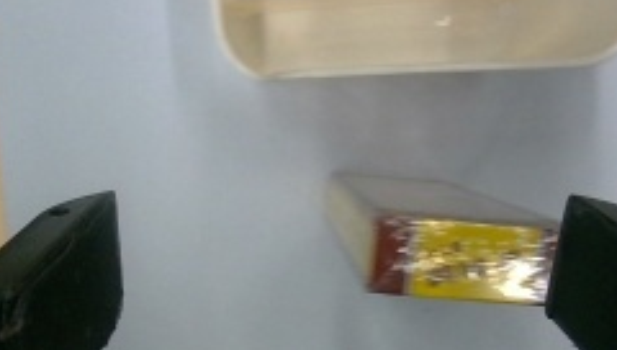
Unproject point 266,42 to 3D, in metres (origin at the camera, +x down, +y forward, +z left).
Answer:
(-0.063, 0.269, 0.021)

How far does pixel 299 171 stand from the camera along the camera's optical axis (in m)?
0.276

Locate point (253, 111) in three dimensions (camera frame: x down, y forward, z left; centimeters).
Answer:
(-3.0, 27.2, 2.7)

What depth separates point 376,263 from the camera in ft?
0.518

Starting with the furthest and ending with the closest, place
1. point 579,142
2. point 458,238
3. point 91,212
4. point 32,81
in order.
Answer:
point 579,142, point 32,81, point 458,238, point 91,212

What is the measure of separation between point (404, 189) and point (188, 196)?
0.105m

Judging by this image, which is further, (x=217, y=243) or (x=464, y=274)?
(x=217, y=243)

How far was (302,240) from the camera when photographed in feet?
0.916

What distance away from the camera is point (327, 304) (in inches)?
11.14

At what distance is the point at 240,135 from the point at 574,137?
6.55 inches

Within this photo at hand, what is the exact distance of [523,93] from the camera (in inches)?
11.12

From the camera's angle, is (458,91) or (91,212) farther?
(458,91)

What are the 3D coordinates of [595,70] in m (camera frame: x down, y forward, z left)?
(-0.051, 0.284, -0.141)

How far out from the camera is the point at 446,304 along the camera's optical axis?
288mm

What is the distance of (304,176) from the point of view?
27.7 centimetres

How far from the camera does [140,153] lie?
27.0 centimetres

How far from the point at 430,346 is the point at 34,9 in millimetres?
257

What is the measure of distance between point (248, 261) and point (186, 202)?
4.3 centimetres

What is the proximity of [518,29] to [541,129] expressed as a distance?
0.052 metres

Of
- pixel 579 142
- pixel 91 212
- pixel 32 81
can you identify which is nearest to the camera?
pixel 91 212

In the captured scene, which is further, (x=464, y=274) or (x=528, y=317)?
(x=528, y=317)

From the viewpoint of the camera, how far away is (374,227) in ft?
0.517

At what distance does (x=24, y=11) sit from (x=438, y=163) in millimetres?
213
